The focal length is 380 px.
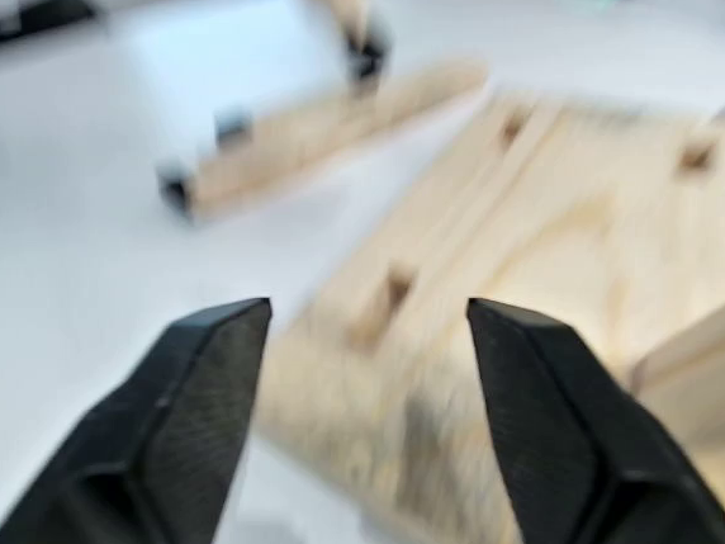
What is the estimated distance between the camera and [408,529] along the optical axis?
102mm

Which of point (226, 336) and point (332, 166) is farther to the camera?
point (332, 166)

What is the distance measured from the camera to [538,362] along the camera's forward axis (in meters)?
0.06

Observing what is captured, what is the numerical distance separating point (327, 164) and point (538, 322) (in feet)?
0.70

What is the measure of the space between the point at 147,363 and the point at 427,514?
0.09m

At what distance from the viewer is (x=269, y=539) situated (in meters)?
0.10

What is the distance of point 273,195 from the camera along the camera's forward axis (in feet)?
0.79

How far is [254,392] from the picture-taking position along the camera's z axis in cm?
9.2

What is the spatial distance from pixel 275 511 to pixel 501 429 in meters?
0.07

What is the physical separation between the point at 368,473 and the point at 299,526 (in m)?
0.02

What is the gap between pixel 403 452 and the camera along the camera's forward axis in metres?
0.11

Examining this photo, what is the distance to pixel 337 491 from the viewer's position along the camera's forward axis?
4.32 inches

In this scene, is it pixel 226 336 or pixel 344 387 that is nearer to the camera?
pixel 226 336

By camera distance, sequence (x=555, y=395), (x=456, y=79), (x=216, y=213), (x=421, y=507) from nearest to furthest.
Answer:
(x=555, y=395)
(x=421, y=507)
(x=216, y=213)
(x=456, y=79)

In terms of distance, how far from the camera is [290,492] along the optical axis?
111 millimetres

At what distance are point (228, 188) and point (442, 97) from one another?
0.18 metres

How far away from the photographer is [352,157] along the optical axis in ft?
0.88

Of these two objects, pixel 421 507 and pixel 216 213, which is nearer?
pixel 421 507

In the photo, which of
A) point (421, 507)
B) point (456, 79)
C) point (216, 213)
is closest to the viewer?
point (421, 507)

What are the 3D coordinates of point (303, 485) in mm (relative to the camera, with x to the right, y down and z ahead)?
(-18, 64, 112)

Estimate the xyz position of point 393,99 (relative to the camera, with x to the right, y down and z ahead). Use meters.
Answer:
(0.022, -0.124, 0.288)

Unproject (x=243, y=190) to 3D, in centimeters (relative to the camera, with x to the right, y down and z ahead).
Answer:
(-6.9, -4.7, 22.7)
